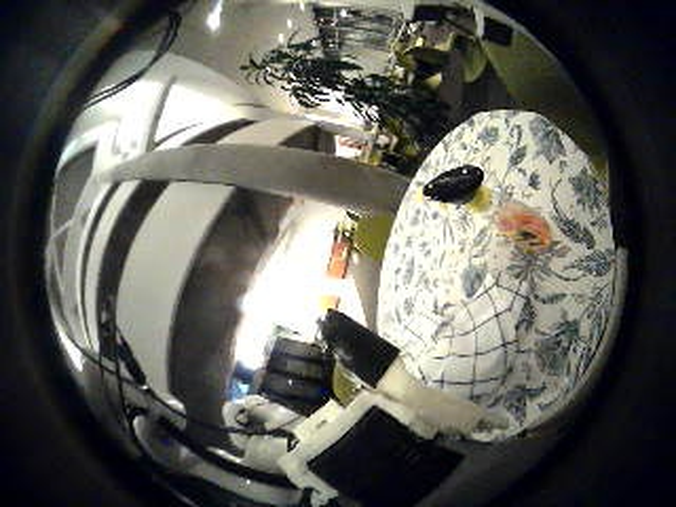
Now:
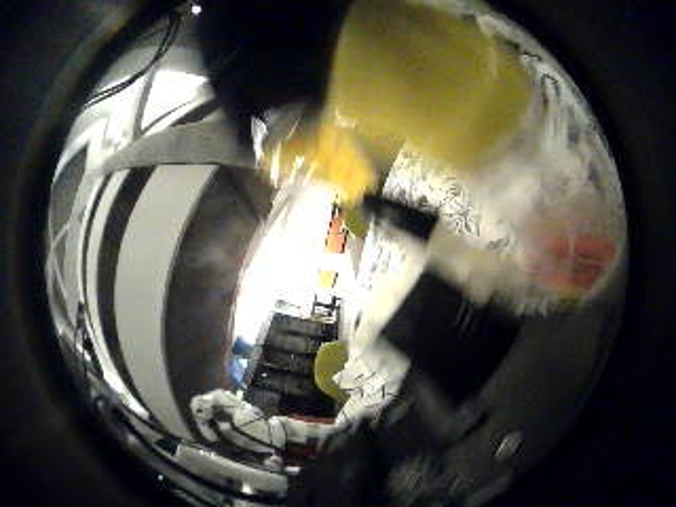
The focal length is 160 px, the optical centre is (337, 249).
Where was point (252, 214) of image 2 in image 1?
[261, 235]
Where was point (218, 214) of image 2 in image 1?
[231, 233]
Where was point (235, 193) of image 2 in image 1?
[247, 213]
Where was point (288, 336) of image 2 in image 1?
[289, 361]
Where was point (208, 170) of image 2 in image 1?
[225, 190]
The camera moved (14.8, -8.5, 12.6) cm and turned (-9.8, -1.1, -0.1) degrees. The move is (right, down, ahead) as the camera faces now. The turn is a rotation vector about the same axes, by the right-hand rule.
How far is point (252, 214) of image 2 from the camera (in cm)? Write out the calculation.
Same point in image 1: (261, 235)
Lens distortion: too large to triangulate
Estimated depth ≈ 266.2 cm
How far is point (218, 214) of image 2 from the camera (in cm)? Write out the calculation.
Same point in image 1: (231, 233)
Lens distortion: too large to triangulate
Estimated depth ≈ 181.3 cm
